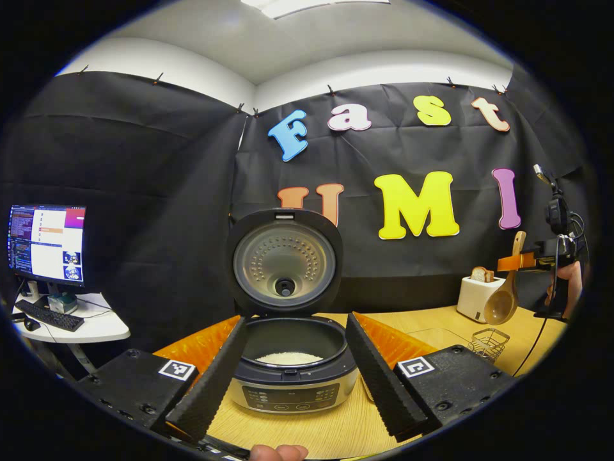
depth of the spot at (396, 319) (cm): 62.3
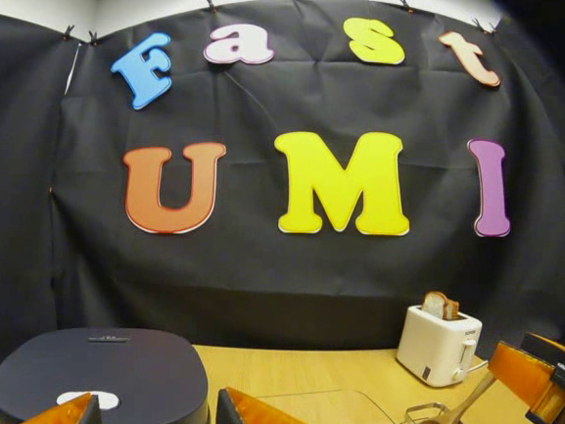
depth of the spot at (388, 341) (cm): 72.5
